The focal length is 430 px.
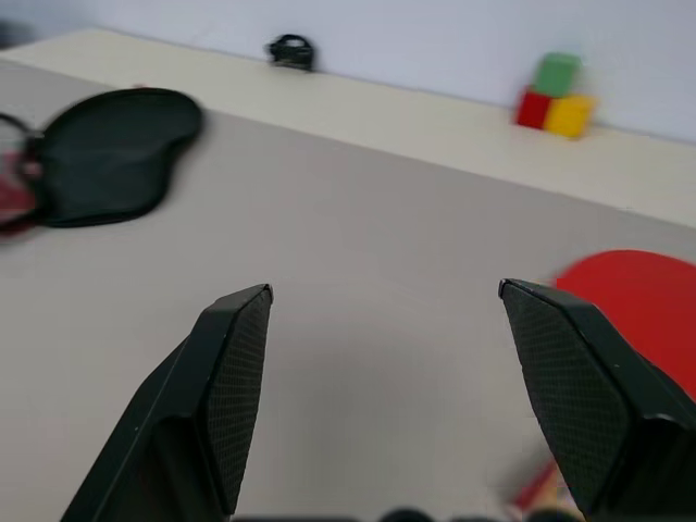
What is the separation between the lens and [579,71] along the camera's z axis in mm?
533

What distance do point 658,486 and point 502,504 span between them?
158 millimetres

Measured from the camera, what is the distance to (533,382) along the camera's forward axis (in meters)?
0.089

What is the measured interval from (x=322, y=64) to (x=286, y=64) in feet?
0.189

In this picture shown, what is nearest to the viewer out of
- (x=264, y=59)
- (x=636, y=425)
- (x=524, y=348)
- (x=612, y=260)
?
(x=636, y=425)

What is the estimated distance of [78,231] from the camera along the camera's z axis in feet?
1.140

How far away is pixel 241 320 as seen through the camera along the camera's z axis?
0.080m

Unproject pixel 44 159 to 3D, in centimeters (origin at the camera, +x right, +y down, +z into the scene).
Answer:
(-29.8, -10.2, 42.1)

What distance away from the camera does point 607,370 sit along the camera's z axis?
66 mm

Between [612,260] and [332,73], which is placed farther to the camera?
[332,73]

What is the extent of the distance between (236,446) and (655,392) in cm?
6.7

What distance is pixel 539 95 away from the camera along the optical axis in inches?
20.69

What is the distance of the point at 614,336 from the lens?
0.071m

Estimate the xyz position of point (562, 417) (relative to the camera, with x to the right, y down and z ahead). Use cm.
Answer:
(3.9, 2.8, 7.7)

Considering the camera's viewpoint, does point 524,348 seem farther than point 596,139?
No

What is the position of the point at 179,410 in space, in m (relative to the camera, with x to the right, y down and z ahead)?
(-0.023, 0.021, 0.060)

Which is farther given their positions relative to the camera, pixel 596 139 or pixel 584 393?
pixel 596 139

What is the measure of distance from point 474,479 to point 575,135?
1.546ft

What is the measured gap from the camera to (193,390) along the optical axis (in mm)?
63

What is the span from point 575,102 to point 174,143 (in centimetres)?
46.6

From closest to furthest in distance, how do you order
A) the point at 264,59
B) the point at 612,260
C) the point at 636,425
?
the point at 636,425 < the point at 612,260 < the point at 264,59

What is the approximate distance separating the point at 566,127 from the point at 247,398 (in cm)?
56.4

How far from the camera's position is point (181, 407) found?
61 mm
